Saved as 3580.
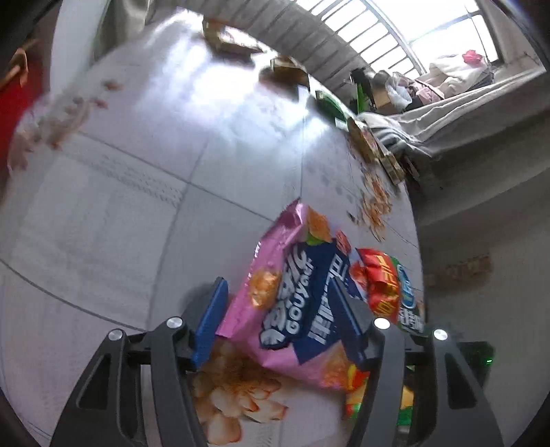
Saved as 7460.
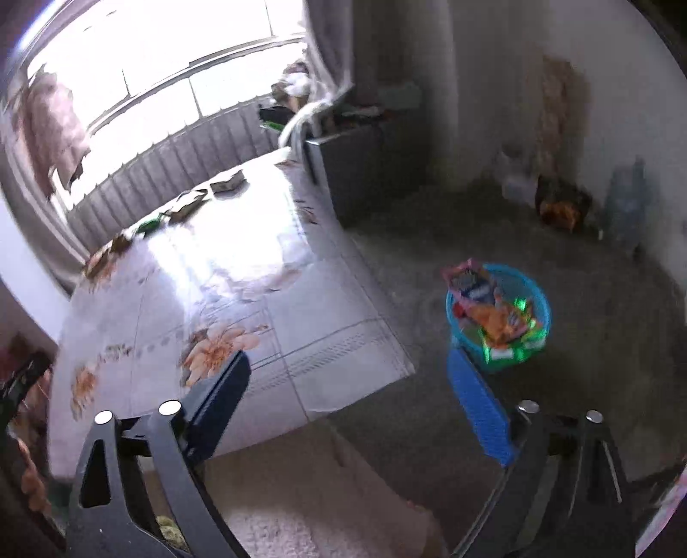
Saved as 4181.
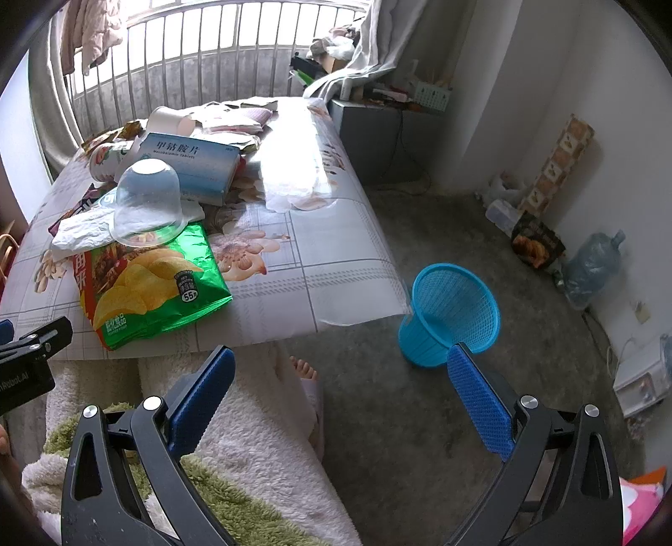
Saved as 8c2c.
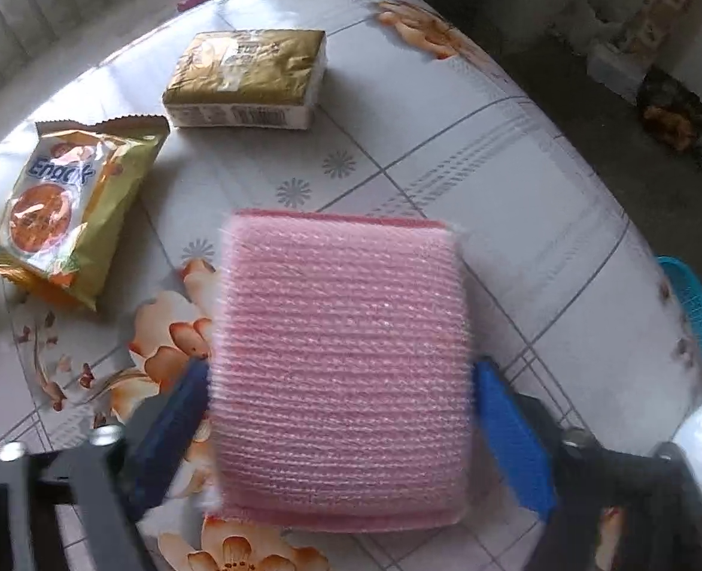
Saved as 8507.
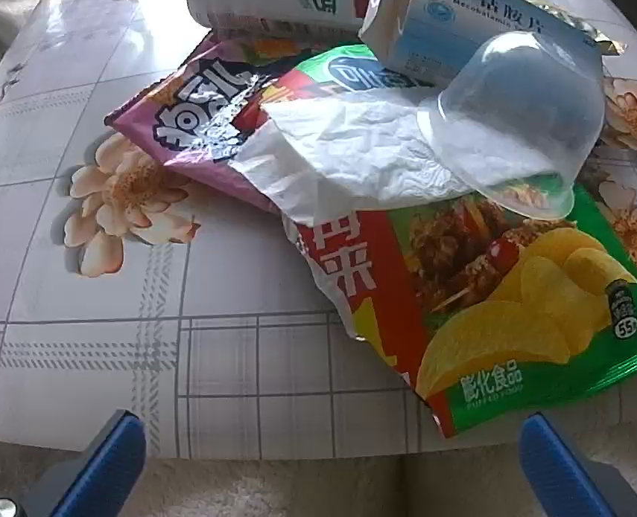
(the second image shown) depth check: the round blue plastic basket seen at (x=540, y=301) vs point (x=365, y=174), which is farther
Point (x=365, y=174)

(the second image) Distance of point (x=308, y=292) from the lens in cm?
25.5 cm

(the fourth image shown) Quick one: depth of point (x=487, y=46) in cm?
85.1 cm

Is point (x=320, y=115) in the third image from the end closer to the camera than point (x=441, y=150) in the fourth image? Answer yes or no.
No

